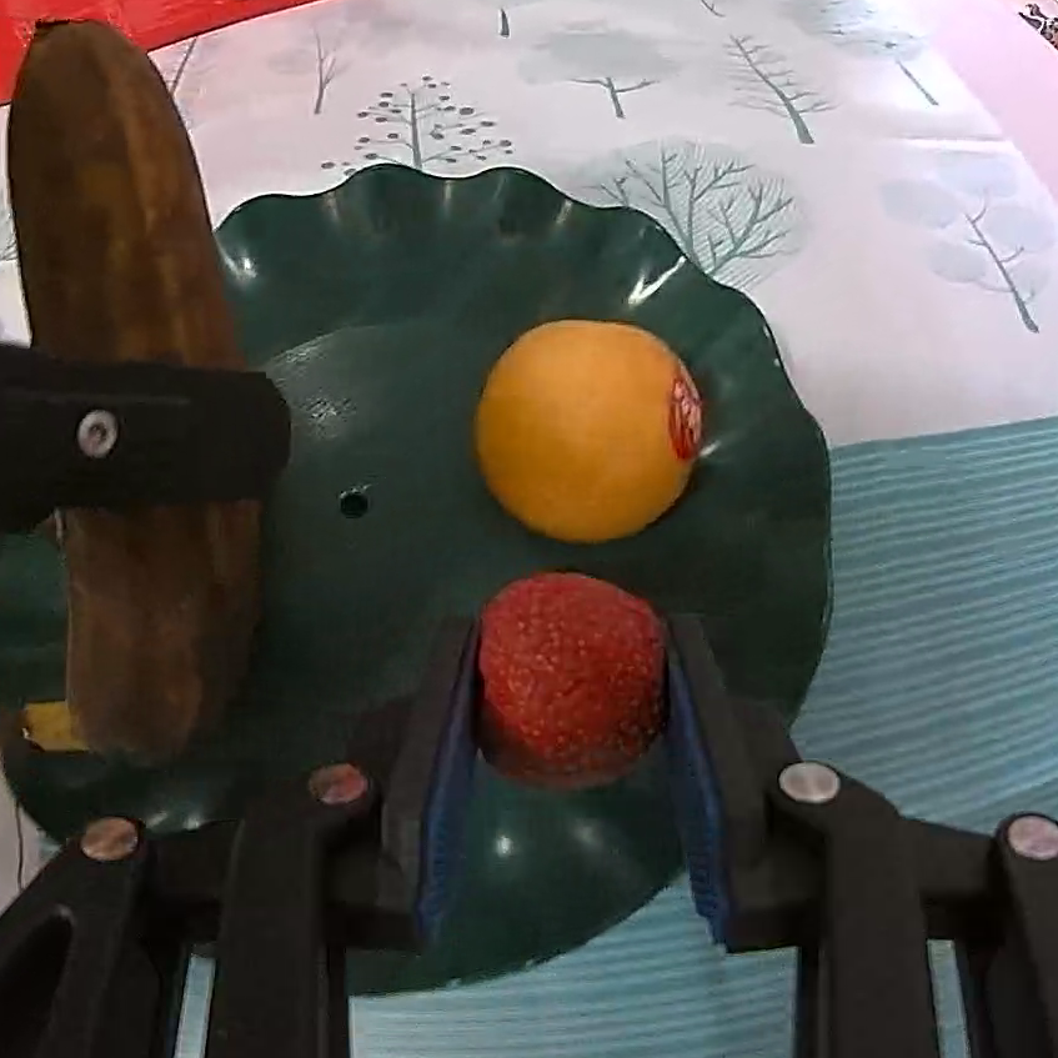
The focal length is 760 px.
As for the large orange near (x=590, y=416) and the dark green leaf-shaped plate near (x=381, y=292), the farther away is the dark green leaf-shaped plate.
